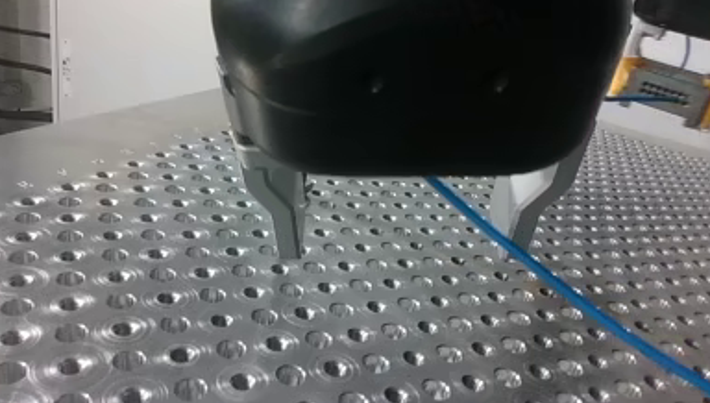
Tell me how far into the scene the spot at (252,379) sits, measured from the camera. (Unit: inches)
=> 6.2
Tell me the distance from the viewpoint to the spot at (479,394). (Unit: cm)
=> 17.3
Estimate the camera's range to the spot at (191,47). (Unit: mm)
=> 1359
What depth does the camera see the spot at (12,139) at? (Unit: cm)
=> 27.2
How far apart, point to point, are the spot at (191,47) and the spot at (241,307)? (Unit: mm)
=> 1287
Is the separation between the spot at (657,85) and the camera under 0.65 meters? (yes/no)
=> Yes.
